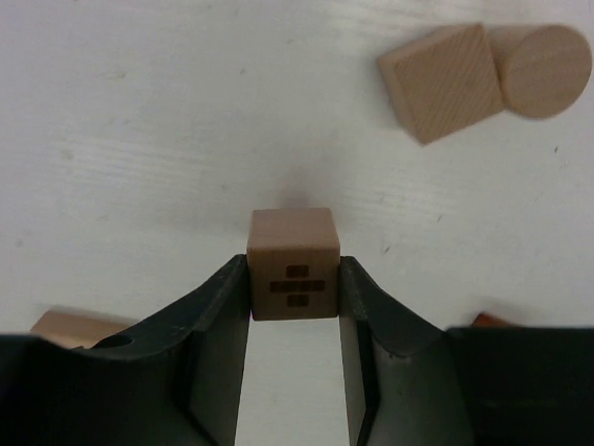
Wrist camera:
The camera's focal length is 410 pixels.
Prompt: Estimate the camera's range to the pale square block at (442, 81). A rough figure will do. Don't use digits.
Response: Thirteen centimetres

Prompt: how far away is the point at (265, 361) from the camera in this shot
A rough figure will do. Don't use digits.
Response: Twenty-one centimetres

Prompt: Which is at less depth: the point at (155, 280) or the pale round block at (543, 71)?
Response: The pale round block at (543, 71)

Prompt: I'd like the distance from the camera to the small tan cube at (294, 261). A rough figure will do. Don't use digits.
Response: Thirteen centimetres

Prompt: depth of the point at (236, 351)
A rough figure will do. Don't use digits.
Response: Eleven centimetres

Prompt: What's the distance from my viewpoint to the point at (359, 328)? A rough figure will do. Don't use digits.
Response: Eight centimetres

Prompt: Check the photo: how much farther is the point at (18, 196) than the point at (428, 13)? A rough figure will do. Don't use digits.
Response: Three centimetres

